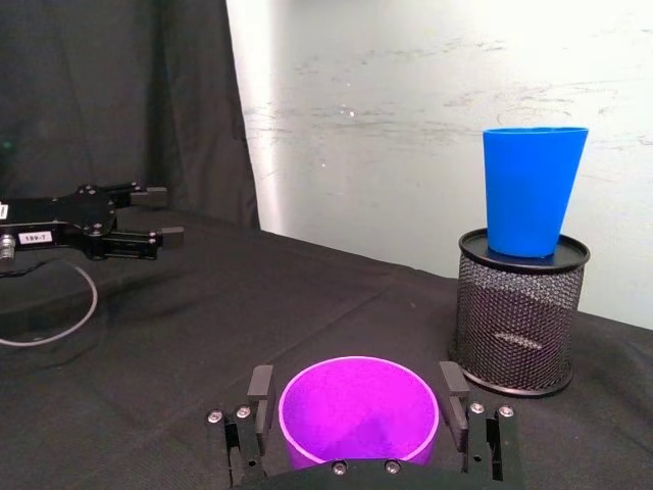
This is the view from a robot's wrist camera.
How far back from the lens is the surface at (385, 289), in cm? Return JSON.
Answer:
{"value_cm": 44.7}
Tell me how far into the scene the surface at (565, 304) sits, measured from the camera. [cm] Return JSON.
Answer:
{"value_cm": 25.4}
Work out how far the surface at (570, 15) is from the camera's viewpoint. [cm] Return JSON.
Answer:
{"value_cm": 56.4}
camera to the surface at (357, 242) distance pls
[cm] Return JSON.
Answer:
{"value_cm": 93.7}
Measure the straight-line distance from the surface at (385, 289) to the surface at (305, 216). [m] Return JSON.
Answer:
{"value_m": 0.604}
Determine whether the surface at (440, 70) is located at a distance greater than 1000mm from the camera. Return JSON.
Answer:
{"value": false}
